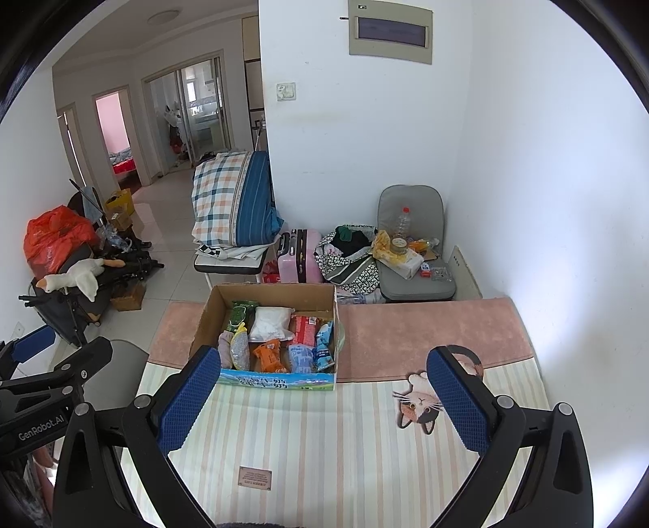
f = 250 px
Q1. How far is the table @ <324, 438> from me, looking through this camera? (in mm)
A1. 469 mm or so.

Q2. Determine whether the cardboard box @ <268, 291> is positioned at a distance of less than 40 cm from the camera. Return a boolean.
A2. False

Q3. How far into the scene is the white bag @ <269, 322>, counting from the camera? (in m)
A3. The camera is 0.63 m from the white bag @ <269, 322>.

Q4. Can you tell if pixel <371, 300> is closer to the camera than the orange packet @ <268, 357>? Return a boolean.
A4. False

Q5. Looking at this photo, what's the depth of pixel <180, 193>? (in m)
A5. Pixel <180, 193> sits about 3.12 m away.

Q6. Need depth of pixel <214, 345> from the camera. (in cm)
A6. It's 62 cm away.

